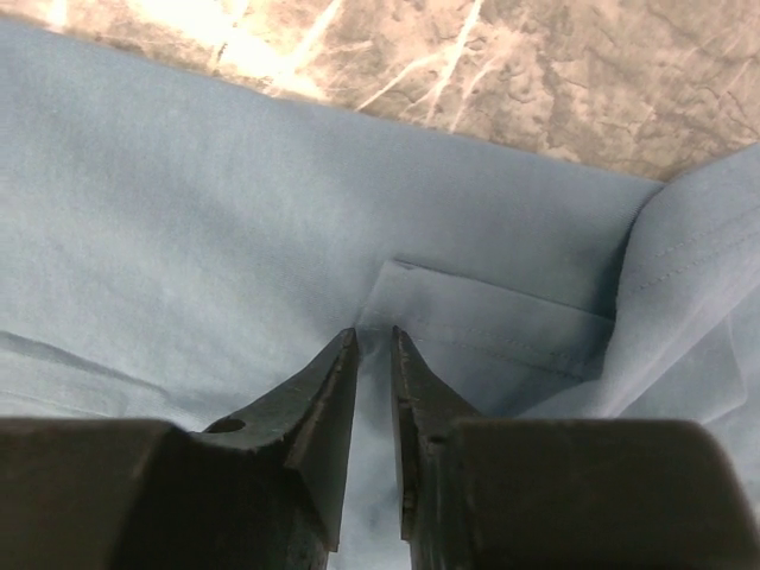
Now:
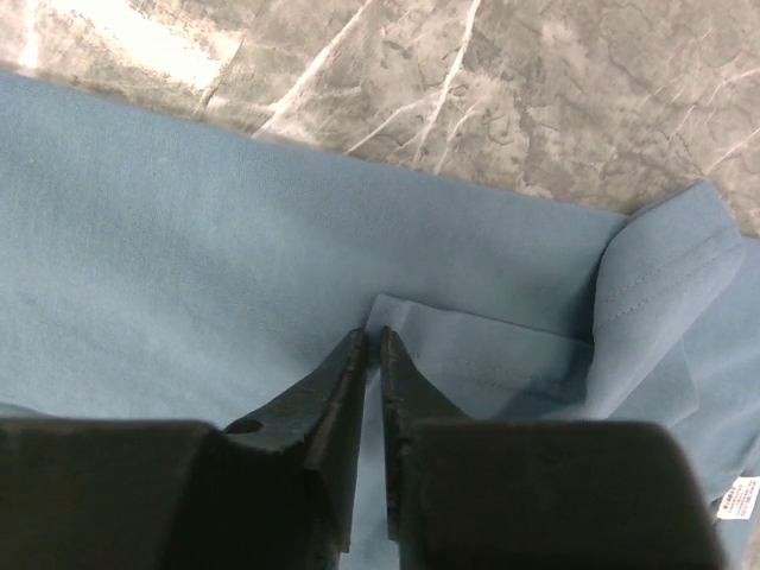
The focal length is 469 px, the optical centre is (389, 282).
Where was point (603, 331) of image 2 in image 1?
[629, 305]
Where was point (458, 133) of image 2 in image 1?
[475, 90]
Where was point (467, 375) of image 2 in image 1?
[481, 347]
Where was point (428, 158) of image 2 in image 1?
[442, 116]
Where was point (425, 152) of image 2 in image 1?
[439, 110]
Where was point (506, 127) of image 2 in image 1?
[528, 84]
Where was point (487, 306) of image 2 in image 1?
[504, 275]
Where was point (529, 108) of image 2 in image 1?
[553, 63]
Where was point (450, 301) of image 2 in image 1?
[464, 267]
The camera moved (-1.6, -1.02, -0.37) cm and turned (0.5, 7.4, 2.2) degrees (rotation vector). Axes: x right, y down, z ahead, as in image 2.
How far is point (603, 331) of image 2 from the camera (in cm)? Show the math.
In image 1: (629, 305)
Lens distortion: small
With the camera's turn undone = (629, 305) rotated by (-0.5, -7.4, -2.2) degrees = (558, 300)
Disparity in x = 558 - 603 = -45 px
Pixels from centre = 558 - 389 = 169 px
Depth = (focal length × move right - pixels from centre × move ahead) / disparity = (469 × (-1.6) - 169 × (-0.37)) / (-45) = (-750.4 - (-62.53)) / (-45) = -687.87 / (-45) = 15.3 cm
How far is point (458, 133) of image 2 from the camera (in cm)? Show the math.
In image 1: (475, 90)
Lens distortion: small
With the camera's turn undone = (475, 90) rotated by (-0.5, -7.4, -2.2) degrees = (406, 95)
Disparity in x = 406 - 458 = -52 px
Pixels from centre = 406 - 389 = 17 px
Depth = (focal length × move right - pixels from centre × move ahead) / disparity = (469 × (-1.6) - 17 × (-0.37)) / (-52) = (-750.4 - (-6.29)) / (-52) = -744.11 / (-52) = 14.3 cm
